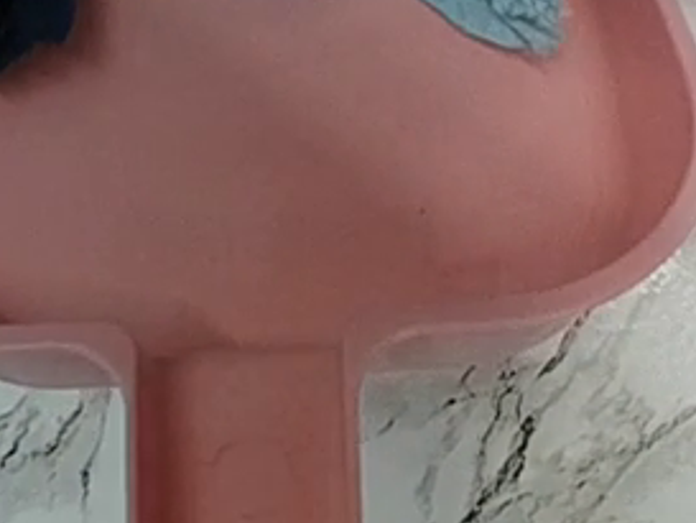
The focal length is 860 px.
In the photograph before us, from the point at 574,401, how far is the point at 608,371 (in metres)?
0.010

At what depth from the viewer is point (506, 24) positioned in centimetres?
14.5

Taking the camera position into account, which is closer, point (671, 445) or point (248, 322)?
point (248, 322)

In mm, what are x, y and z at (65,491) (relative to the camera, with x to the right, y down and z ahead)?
(-69, 58, 201)

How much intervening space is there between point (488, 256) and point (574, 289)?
0.126 ft

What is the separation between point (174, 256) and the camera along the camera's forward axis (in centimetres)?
13.9

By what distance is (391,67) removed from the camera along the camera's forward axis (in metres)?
0.149

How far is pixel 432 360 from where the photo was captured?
10.9cm

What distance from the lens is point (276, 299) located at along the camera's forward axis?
0.138 meters

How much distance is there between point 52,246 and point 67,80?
0.101ft

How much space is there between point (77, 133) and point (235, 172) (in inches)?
1.12

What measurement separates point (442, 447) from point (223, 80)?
98 mm

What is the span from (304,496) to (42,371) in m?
0.037

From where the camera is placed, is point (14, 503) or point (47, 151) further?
point (14, 503)

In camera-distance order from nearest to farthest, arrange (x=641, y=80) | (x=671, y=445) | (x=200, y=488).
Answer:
(x=200, y=488) → (x=641, y=80) → (x=671, y=445)

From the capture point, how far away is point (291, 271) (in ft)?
0.456

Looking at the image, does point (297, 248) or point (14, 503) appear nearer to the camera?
point (297, 248)

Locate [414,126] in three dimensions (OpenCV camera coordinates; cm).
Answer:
(1.1, -2.3, 14.6)

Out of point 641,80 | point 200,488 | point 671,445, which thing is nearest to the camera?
point 200,488

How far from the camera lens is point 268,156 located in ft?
0.473

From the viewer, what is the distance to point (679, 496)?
7.62 inches

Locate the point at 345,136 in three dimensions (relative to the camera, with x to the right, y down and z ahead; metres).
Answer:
(0.000, -0.021, 0.145)

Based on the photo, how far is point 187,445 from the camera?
0.096 metres
